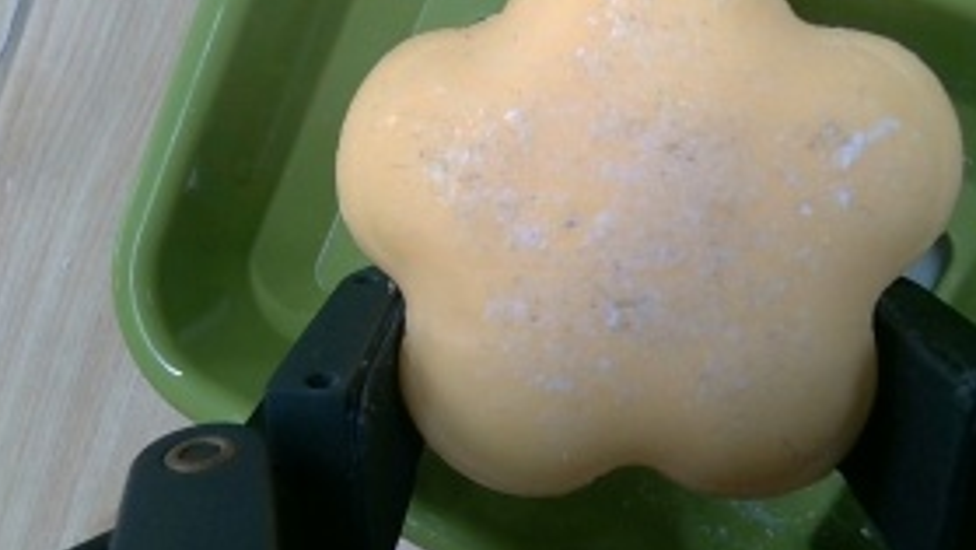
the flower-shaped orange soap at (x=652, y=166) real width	5.4 cm
